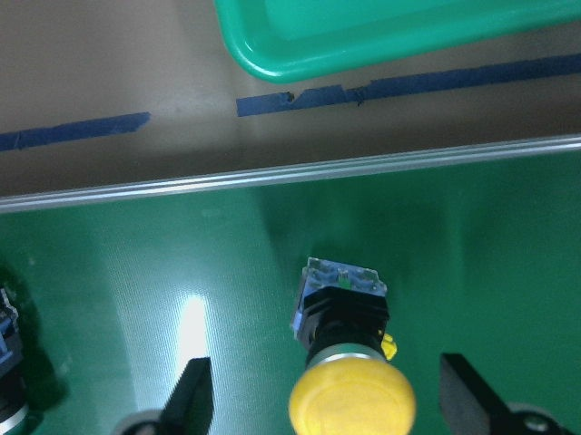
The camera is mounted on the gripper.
[INFO] distant one of the point at (160, 24), the point at (460, 177): The point at (160, 24)
[INFO] d_depth(the point at (14, 20), the point at (256, 178)): 5 cm
[INFO] the point at (5, 407) depth: 20 cm
[INFO] measured depth of the point at (250, 164): 25 cm
[INFO] the point at (460, 177)–the point at (256, 178) distance: 9 cm
[INFO] the point at (70, 271) depth (from camera): 20 cm
